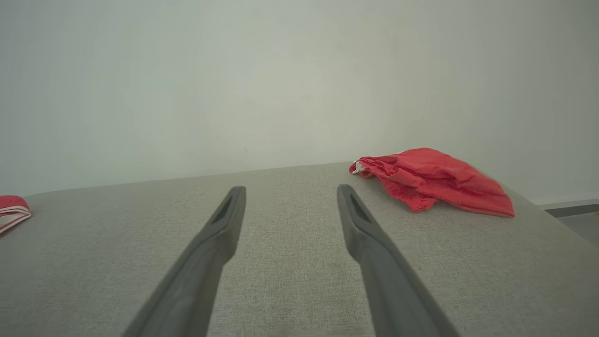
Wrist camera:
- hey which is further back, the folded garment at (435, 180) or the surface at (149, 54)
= surface at (149, 54)
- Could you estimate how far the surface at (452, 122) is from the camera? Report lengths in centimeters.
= 59.5
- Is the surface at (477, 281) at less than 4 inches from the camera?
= nope
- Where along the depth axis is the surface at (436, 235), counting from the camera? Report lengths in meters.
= 0.265
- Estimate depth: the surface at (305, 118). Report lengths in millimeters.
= 592
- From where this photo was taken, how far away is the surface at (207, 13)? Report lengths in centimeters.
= 49.7
